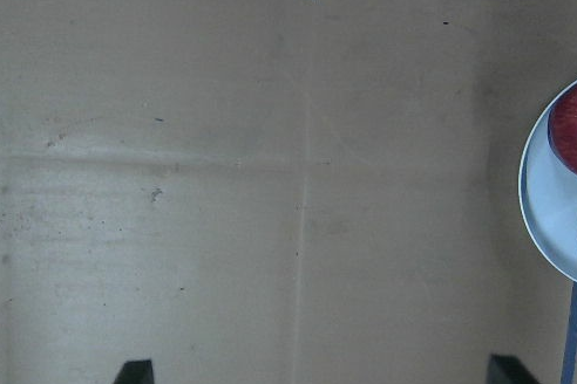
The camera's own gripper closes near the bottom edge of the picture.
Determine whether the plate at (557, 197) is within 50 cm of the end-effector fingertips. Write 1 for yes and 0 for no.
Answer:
1
